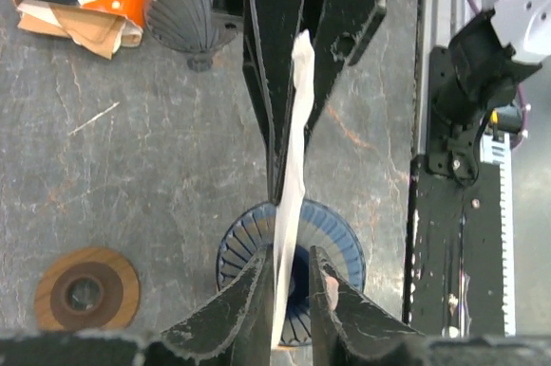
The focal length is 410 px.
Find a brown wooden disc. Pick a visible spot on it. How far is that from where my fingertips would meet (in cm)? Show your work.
Where the fingertips would meet: pixel (289, 256), depth ≈ 14.9 cm
Brown wooden disc: pixel (88, 288), depth ≈ 41.2 cm
Forward = object depth − fingertip depth = 41.2 − 14.9 = 26.3 cm
Right of the fingertips ≈ -20.6 cm
Down from the fingertips ≈ 6.6 cm
Distance = √(forward² + right² + down²) = √(26.3² + (-20.6)² + 6.6²) = 34.1 cm
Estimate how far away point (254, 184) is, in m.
0.485
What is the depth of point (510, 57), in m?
0.403
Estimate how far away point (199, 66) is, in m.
0.520
